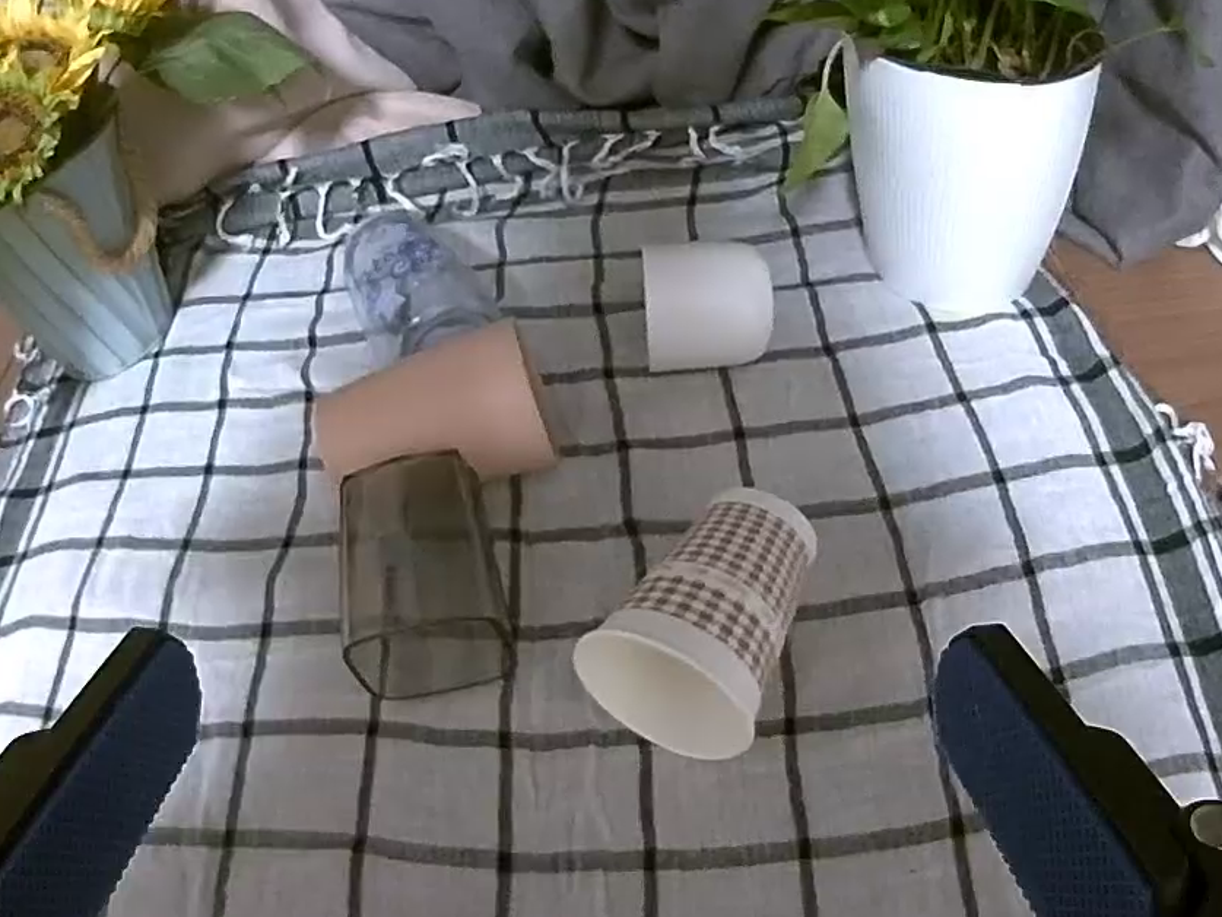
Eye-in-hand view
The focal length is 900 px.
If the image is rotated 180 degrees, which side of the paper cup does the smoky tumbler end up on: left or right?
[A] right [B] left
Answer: [A]
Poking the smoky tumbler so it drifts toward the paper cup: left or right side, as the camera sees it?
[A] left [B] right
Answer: [A]
